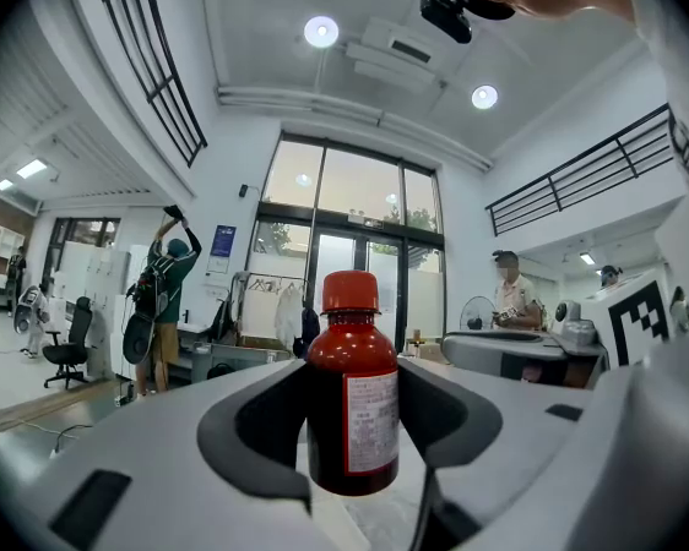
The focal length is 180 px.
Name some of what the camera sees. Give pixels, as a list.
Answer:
- small dark-red bottle (353, 410)

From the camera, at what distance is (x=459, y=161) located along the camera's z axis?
3586mm

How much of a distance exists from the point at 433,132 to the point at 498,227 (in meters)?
2.51

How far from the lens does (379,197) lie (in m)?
3.36

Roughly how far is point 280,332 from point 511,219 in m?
4.81

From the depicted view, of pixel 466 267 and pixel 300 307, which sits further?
pixel 466 267

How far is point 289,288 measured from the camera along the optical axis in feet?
7.93

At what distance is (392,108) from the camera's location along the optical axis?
10.403ft

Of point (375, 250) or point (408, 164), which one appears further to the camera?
point (408, 164)

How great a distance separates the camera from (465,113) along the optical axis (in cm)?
288.0

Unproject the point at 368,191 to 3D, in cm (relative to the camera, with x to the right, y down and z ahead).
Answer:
(45.1, -160.4, 332.1)

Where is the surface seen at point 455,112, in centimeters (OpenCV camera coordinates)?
(249.8, -371.3, 294.8)

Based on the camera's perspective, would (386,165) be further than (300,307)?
Yes

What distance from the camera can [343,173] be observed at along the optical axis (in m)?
3.26

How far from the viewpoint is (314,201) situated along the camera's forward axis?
9.834 ft

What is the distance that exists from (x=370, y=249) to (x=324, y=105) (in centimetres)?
293.8

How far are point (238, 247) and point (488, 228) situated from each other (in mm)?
4899

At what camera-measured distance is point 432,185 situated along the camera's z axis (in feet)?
12.46
